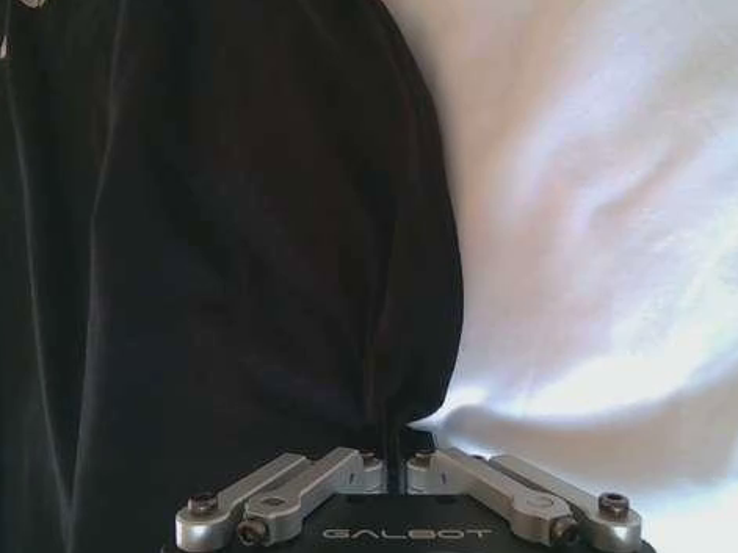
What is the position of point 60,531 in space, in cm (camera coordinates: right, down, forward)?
(-15.9, 13.1, 30.3)

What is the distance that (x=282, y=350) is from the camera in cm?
22.3

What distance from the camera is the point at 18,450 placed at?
0.34 metres

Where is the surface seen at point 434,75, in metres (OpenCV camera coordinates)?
(0.023, -0.070, 0.216)

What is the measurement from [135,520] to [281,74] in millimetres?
187

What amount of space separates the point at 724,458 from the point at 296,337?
0.450 feet

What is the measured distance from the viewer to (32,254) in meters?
0.34

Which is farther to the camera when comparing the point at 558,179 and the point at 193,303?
the point at 193,303

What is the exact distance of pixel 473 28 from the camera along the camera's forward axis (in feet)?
0.68

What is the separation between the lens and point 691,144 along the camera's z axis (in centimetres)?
16.0

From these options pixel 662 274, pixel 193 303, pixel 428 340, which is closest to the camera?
pixel 662 274

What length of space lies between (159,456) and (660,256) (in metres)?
0.19

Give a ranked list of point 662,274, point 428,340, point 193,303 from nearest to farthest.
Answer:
point 662,274, point 428,340, point 193,303

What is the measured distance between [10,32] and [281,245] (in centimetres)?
34.2

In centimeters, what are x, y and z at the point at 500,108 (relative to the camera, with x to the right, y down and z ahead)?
(4.1, -5.3, 19.6)

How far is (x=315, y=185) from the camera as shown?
0.746ft

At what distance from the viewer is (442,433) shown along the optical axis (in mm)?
197

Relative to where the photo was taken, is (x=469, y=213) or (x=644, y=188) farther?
(x=469, y=213)

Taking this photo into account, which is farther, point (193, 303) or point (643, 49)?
point (193, 303)

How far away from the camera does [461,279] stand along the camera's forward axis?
195 millimetres

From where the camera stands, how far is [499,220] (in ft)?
0.63

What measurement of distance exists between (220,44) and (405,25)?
87 millimetres

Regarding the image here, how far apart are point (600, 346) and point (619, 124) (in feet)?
0.20
